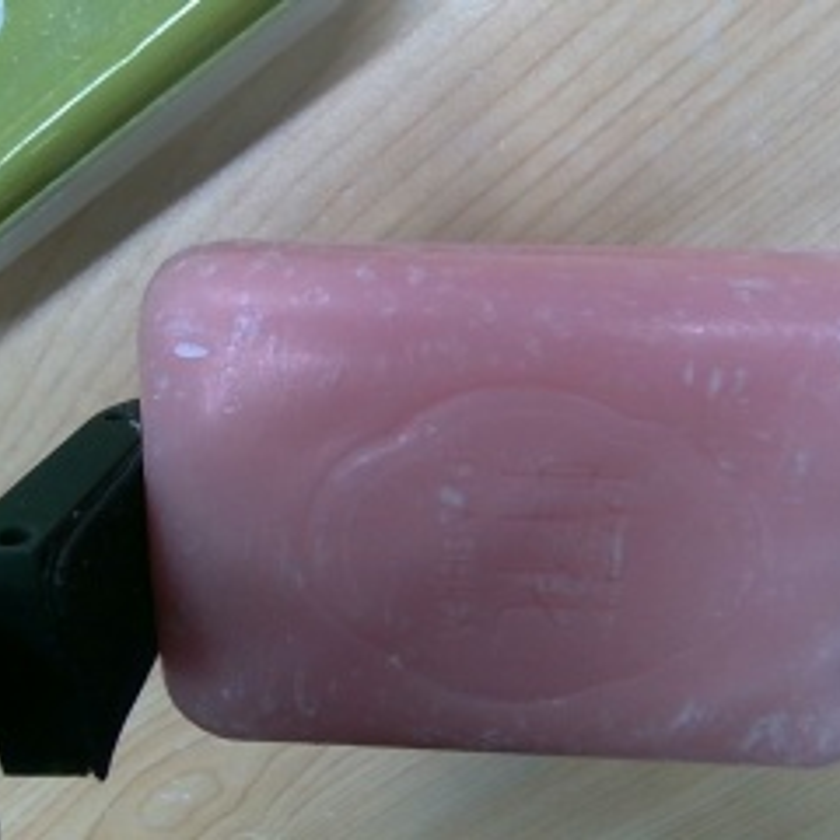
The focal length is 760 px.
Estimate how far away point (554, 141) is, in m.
0.128
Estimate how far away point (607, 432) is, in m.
0.067
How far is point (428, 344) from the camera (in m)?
0.066
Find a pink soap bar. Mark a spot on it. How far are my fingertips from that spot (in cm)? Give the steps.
Where the fingertips would meet: at (495, 433), depth ≈ 11.2 cm
Pink soap bar: at (544, 470), depth ≈ 6.9 cm
Forward = object depth − fingertip depth = 6.9 − 11.2 = -4.3 cm
Right of the fingertips ≈ 0.1 cm
Down from the fingertips ≈ 0.3 cm
Straight-line distance = √(forward² + right² + down²) = √((-4.3)² + 0.1² + 0.3²) = 4.3 cm
